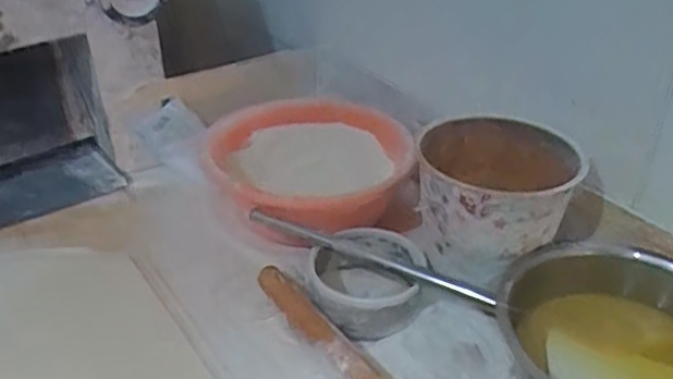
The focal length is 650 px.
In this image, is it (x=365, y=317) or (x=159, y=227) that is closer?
(x=365, y=317)

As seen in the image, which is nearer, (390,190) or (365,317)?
(365,317)

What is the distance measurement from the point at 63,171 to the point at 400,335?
71.5cm

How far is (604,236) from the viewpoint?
2.433 ft

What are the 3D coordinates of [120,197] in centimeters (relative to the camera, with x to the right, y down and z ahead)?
(-35.2, 1.3, 106.3)

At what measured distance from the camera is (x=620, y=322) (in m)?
0.646

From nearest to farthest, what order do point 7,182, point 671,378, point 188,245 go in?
point 671,378
point 188,245
point 7,182

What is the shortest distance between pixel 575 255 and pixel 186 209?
0.527 metres

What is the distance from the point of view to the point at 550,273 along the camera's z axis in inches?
26.82

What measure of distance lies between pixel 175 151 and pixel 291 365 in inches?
22.66

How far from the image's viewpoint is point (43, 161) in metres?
1.122

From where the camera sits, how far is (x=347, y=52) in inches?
50.89

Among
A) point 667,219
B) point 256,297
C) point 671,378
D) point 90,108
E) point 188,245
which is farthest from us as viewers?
point 90,108

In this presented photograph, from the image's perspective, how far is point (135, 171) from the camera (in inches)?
45.95

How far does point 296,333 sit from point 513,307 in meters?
0.236

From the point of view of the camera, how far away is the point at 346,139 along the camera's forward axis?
1.112 m

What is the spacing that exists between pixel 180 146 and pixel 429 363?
67.2cm

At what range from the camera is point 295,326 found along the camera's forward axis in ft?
2.394

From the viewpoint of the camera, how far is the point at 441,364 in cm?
68.4

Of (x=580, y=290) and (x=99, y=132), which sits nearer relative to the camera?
(x=580, y=290)

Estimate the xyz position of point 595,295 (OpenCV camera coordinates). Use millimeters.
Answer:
(263, 108, 664)

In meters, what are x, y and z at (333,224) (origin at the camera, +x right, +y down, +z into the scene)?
(-0.004, 0.046, 0.839)

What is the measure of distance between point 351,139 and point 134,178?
40.2 cm
